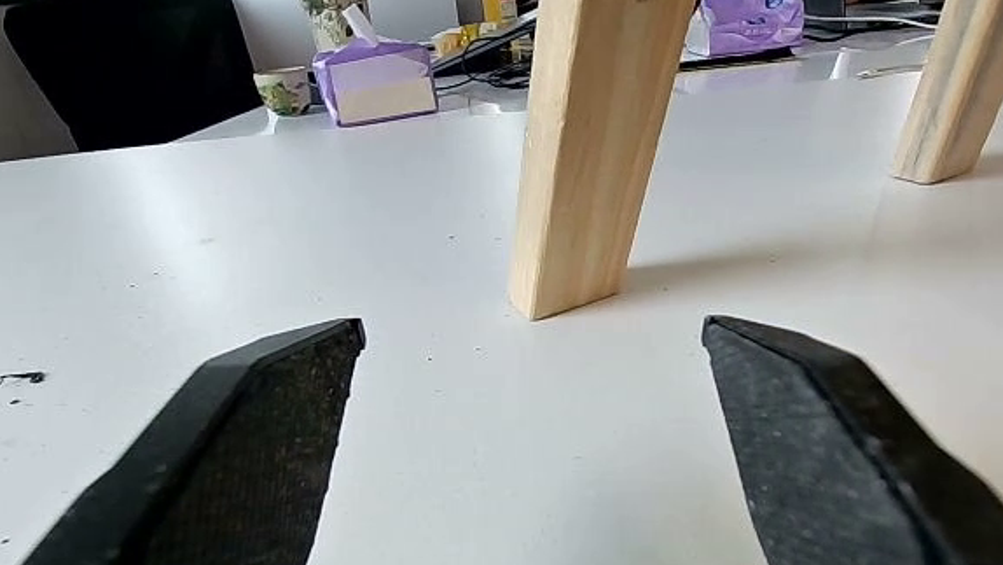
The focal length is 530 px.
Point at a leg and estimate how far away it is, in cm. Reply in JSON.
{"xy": [608, 35], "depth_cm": 13.6}
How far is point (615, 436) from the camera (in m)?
0.136
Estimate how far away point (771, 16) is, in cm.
63.3
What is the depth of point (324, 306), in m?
0.206
